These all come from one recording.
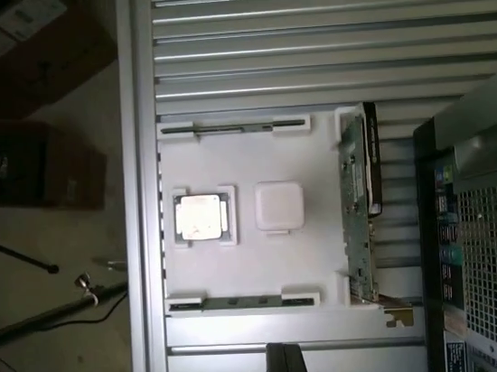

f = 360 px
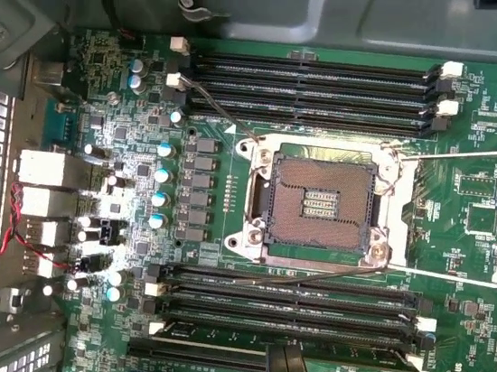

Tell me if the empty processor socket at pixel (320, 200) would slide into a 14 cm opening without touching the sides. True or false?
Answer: true
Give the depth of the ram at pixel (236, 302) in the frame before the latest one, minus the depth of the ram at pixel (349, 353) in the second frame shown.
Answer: 14.3 cm
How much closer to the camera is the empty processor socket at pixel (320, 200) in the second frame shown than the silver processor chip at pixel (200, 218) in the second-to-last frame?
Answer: 13.5 cm
